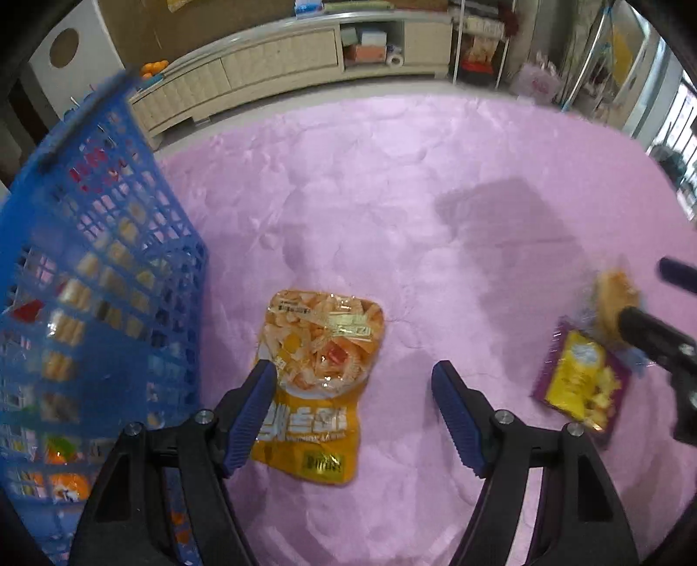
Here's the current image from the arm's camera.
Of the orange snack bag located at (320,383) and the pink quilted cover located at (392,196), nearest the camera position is the orange snack bag.
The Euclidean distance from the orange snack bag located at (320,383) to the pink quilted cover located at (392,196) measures 111 mm.
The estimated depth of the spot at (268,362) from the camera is 102 mm.
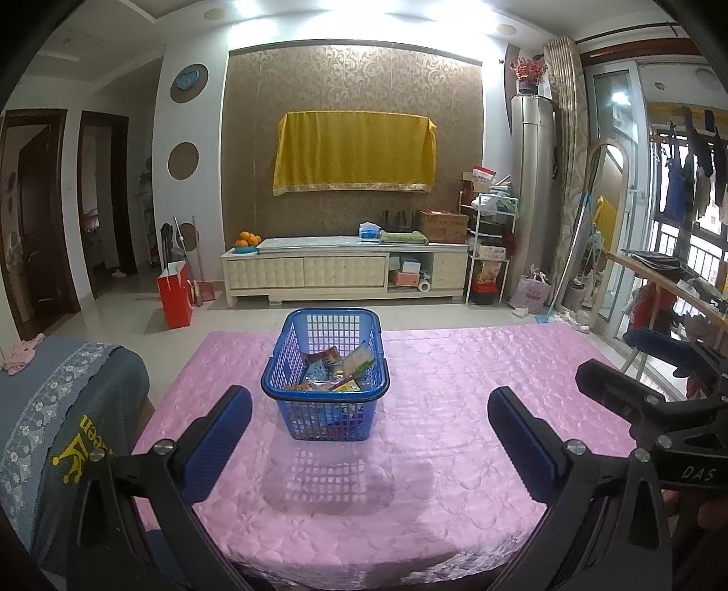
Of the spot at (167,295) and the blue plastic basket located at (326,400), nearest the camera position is the blue plastic basket located at (326,400).
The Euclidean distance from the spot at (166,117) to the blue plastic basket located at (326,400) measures 2478 mm.
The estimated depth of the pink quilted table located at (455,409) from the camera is 478 mm.
